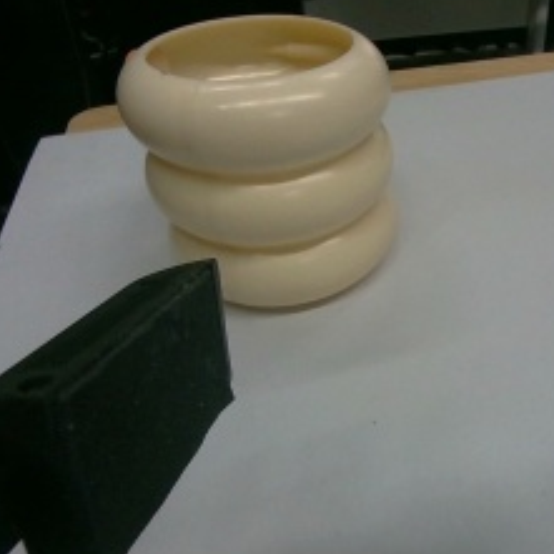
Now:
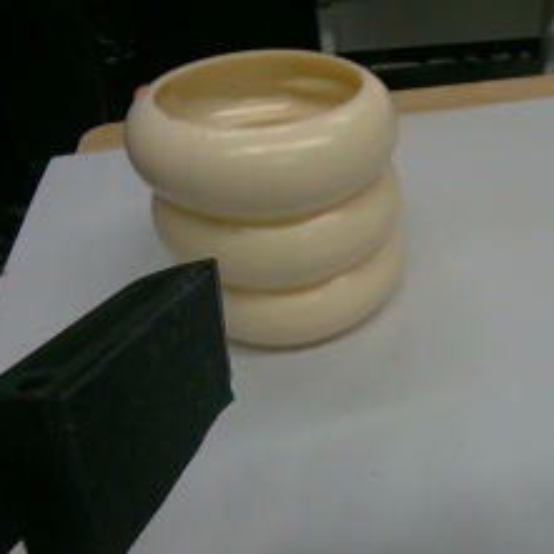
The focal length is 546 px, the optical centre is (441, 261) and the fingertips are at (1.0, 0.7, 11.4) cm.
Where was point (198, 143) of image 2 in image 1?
[192, 97]
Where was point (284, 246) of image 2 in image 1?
[278, 204]
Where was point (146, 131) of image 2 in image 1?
[139, 87]
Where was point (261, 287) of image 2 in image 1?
[256, 246]
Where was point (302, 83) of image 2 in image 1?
[292, 49]
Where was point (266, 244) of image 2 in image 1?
[261, 201]
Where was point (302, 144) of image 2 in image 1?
[294, 98]
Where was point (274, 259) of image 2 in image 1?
[268, 217]
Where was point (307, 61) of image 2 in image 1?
[296, 25]
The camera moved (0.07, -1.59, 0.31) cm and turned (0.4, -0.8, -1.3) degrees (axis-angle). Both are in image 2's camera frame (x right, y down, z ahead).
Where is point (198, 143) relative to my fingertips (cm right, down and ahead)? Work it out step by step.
In image 1: (192, 97)
Lens distortion: small
Without the rotation = (192, 97) rotated by (-0.4, 0.8, 1.3) degrees = (205, 97)
Shift in y = 97 − 143 = -46 px
Pixels from centre = 97 − 261 = -164 px
Depth = (focal length × move down − pixels from centre × move ahead) ÷ shift = (546 × (-1.59) − (-164) × 0.31) ÷ (-46) = (-868.14 − (-50.84)) ÷ (-46) = -817.3 ÷ (-46) = 17.8 cm
Right of the camera = (x − centre x) × depth ÷ focal length = (198 − 441) × 17.8 ÷ 546 = -7.9 cm
Down from the camera = (y − centre y) × depth ÷ focal length = (143 − 261) × 17.8 ÷ 546 = -3.8 cm
Offset = (right, down, depth) − fingertips = (-7.9, -3.8, 17.8) − (1.0, 0.7, 11.4) = (-8.9, -4.5, 6.4) cm
Between the fingers? no
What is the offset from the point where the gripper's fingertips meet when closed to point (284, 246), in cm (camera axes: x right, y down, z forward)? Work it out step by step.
In image 1: (278, 204)
Lens distortion: small
Without the rotation = (278, 204) rotated by (-0.4, 0.8, 1.3) degrees = (288, 204)
Shift in y = 204 − 246 = -42 px
Pixels from centre = 204 − 261 = -57 px
Depth = (focal length × move down − pixels from centre × move ahead) ÷ shift = (546 × (-1.59) − (-57) × 0.31) ÷ (-42) = (-868.14 − (-17.67)) ÷ (-42) = -850.47 ÷ (-42) = 20.2 cm
Right of the camera = (x − centre x) × depth ÷ focal length = (284 − 441) × 20.2 ÷ 546 = -5.8 cm
Down from the camera = (y − centre y) × depth ÷ focal length = (246 − 261) × 20.2 ÷ 546 = -0.6 cm
Offset = (right, down, depth) − fingertips = (-5.8, -0.6, 20.2) − (1.0, 0.7, 11.4) = (-6.8, -1.3, 8.8) cm
Between the fingers? no
